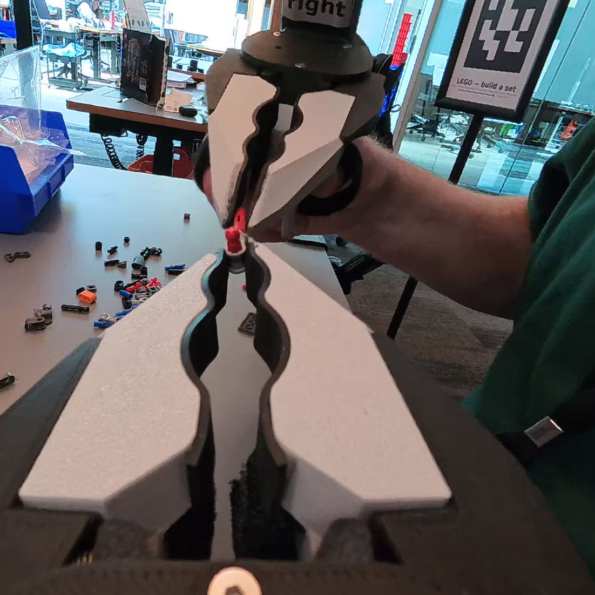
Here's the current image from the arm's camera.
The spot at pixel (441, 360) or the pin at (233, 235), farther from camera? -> the spot at pixel (441, 360)
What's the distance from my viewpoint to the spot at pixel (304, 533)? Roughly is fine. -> 23 centimetres
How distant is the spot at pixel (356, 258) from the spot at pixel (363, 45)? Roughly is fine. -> 40 centimetres
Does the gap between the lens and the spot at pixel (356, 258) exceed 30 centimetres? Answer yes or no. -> yes
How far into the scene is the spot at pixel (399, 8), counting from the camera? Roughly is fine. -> 461 centimetres
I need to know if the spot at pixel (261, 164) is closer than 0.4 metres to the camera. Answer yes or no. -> yes
